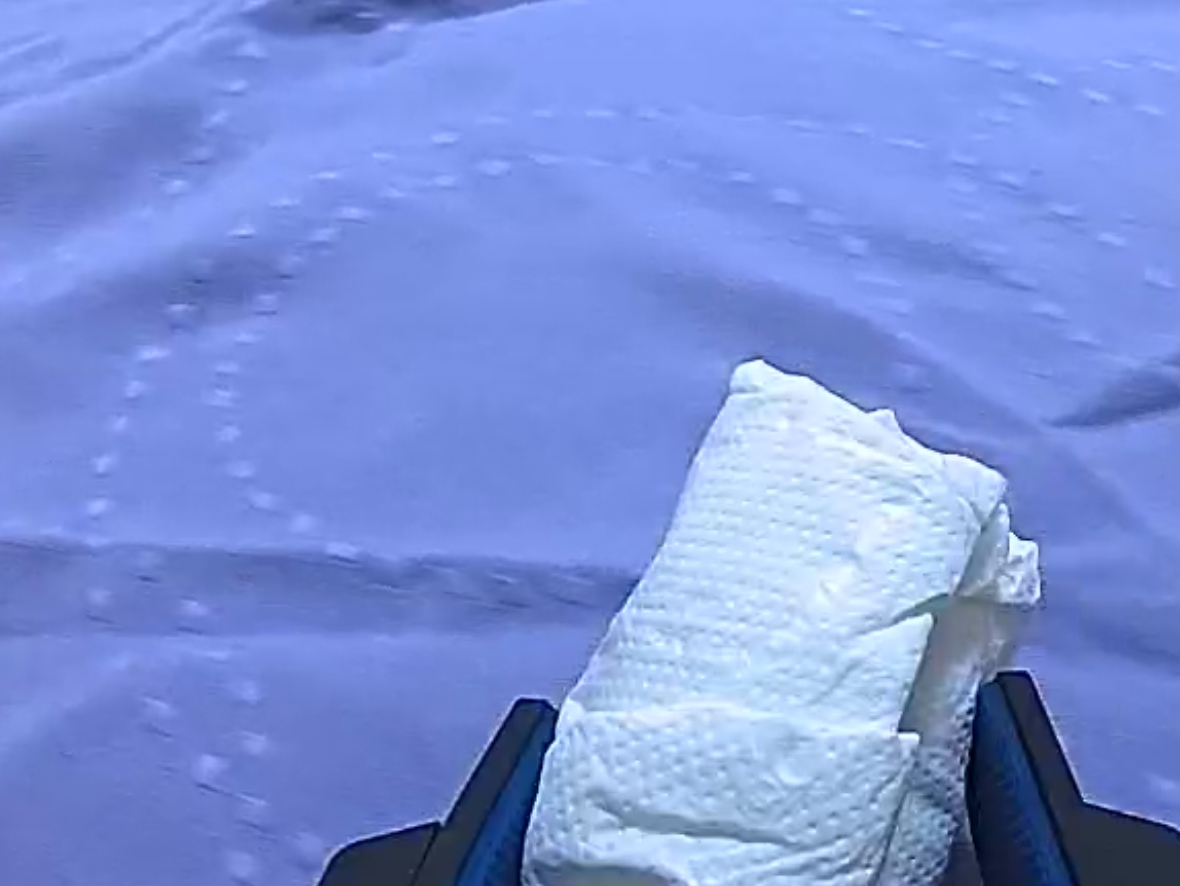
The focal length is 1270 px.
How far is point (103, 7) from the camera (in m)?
0.254
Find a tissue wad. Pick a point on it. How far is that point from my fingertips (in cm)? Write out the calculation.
Where the fingertips would meet: pixel (757, 747), depth ≈ 13.1 cm
Tissue wad: pixel (784, 743), depth ≈ 9.5 cm
Forward = object depth - fingertip depth = 9.5 - 13.1 = -3.6 cm
Right of the fingertips ≈ 0.2 cm
Down from the fingertips ≈ -1.0 cm
Straight-line distance = sqrt(forward^2 + right^2 + down^2) = sqrt((-3.6)^2 + 0.2^2 + (-1.0)^2) = 3.7 cm
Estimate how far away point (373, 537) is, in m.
0.154
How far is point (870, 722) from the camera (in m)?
0.096
